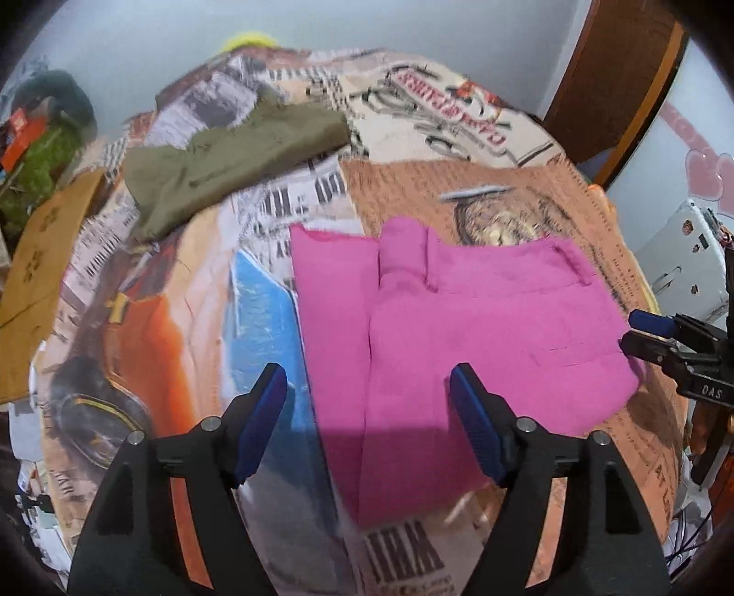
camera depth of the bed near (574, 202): 13.1 inches
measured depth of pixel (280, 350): 6.1 inches
